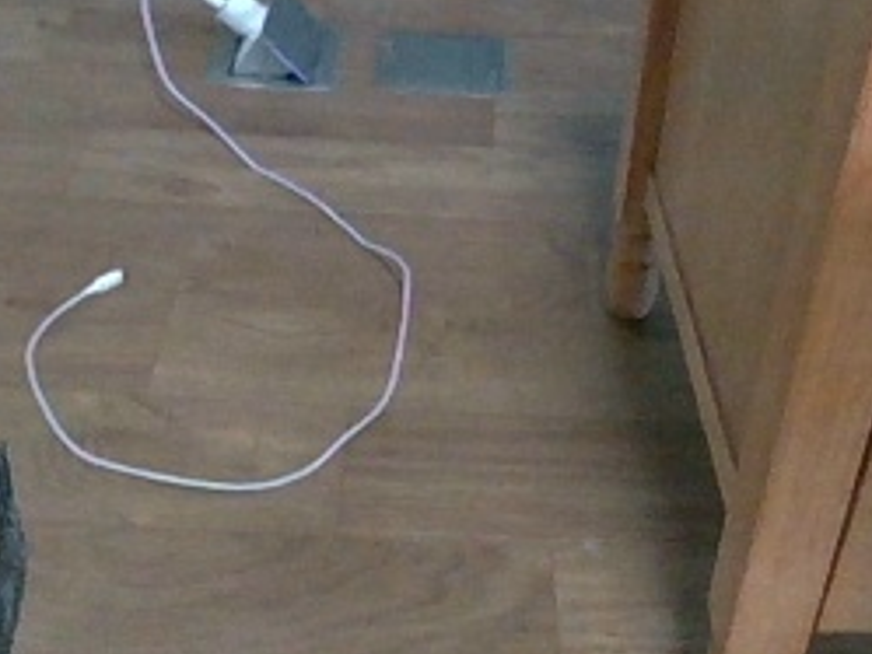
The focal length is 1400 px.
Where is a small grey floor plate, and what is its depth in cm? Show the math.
Position in the image: (418, 64)
Opposite edges: (376, 60), (505, 67)
Size in the image = √((505 - 376)² + (67 - 60)²) = 129 px
Physical size ≈ 12.3 cm
Depth = focal length · physical size / size in the image = 1400 · 12.3 / 129 = 133.5 cm
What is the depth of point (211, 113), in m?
1.245
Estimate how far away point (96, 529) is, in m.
0.825
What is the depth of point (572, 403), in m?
0.929
